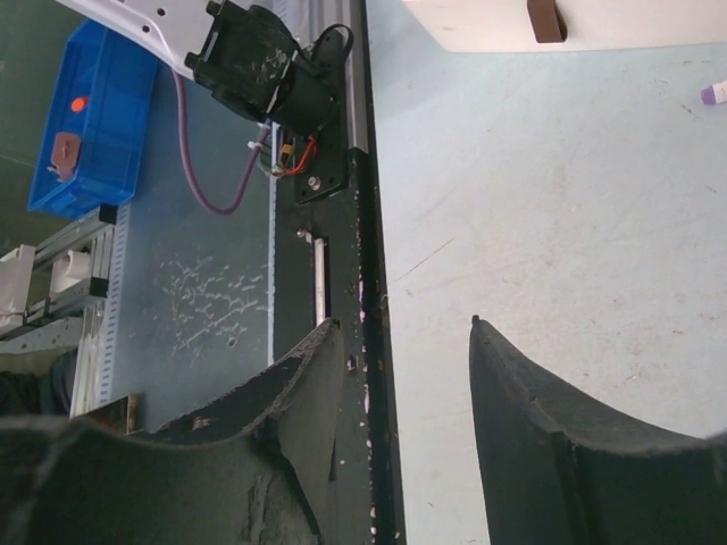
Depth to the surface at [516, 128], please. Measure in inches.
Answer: ~15.3 in
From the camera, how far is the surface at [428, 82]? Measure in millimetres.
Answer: ~461 mm
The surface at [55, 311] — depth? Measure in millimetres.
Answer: ~869 mm
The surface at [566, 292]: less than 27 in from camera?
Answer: Yes
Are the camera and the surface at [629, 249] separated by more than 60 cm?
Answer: No
